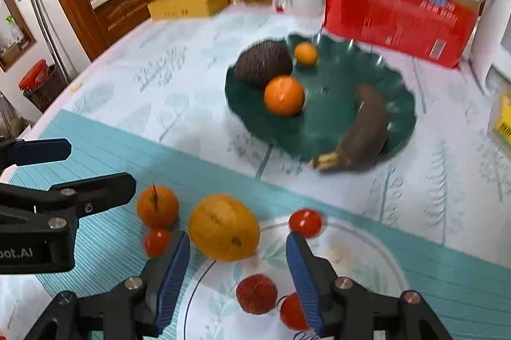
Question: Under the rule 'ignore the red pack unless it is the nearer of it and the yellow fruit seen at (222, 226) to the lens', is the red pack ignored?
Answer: Yes

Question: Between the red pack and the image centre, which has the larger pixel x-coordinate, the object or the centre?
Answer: The object

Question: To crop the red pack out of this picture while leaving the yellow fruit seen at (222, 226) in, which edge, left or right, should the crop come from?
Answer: Right

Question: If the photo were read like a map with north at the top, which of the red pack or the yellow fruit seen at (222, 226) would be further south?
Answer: The yellow fruit

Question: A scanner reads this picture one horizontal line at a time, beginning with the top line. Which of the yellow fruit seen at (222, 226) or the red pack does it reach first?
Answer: The red pack

